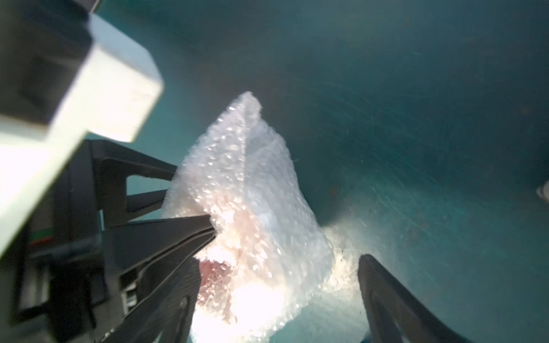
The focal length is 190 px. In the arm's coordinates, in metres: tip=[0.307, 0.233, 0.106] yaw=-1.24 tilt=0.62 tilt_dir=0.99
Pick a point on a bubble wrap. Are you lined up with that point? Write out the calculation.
Bubble wrap: pixel (266, 286)
Going straight down, the gripper lands at: (313, 225)
Offset right in the picture ≈ -0.015 m
Offset up in the picture ≈ -0.019 m
Picture right, in the arm's axes = (cos(yaw), sin(yaw)) = (cos(-1.24), sin(-1.24)) = (0.325, -0.946)
Picture up, in the arm's axes = (-sin(yaw), cos(yaw)) = (0.946, 0.325)
Move = offset right × picture right + offset up × picture up = -0.015 × (0.325, -0.946) + (-0.019) × (0.946, 0.325) = (-0.023, 0.008) m
Target = tip + move = (0.307, 0.233) + (-0.023, 0.008) = (0.284, 0.241) m
Length of the move = √((-0.023)² + 0.008²) = 0.024 m
Lined up (within 0.02 m)? 0.024 ≥ 0.02, so no
